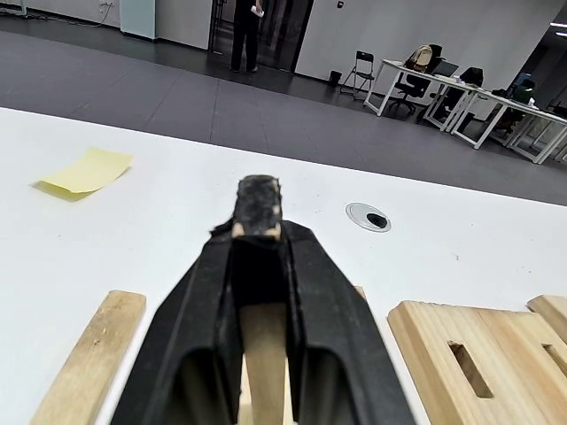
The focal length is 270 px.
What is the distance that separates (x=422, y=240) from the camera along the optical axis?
32.4cm

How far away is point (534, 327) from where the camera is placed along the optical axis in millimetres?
216

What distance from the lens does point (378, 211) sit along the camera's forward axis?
1.160ft

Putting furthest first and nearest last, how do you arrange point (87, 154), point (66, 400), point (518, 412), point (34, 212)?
point (87, 154) → point (34, 212) → point (518, 412) → point (66, 400)

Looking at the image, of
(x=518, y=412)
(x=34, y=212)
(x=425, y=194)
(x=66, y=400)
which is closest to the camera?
(x=66, y=400)

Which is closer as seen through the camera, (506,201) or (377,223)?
(377,223)

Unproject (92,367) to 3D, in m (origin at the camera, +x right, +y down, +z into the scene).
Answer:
(-0.093, 0.074, 0.135)

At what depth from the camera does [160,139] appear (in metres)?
0.360

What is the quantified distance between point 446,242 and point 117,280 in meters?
0.355

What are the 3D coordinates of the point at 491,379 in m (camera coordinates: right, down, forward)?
(0.136, 0.101, 0.170)

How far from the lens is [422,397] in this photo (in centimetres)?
17.4

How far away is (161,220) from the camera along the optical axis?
9.57 inches

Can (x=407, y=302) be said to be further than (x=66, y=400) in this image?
Yes

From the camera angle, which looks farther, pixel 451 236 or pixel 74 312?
pixel 451 236

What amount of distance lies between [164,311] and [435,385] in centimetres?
18.4

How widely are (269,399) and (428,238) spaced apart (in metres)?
0.311

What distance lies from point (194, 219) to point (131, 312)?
10.9cm

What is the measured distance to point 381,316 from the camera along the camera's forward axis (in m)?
0.220

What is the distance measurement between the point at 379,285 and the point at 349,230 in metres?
0.075

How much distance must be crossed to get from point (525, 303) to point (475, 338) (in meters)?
0.144

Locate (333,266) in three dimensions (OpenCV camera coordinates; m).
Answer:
(0.015, 0.012, 0.069)

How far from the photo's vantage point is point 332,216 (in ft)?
1.041

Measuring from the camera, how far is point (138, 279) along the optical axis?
0.191 metres
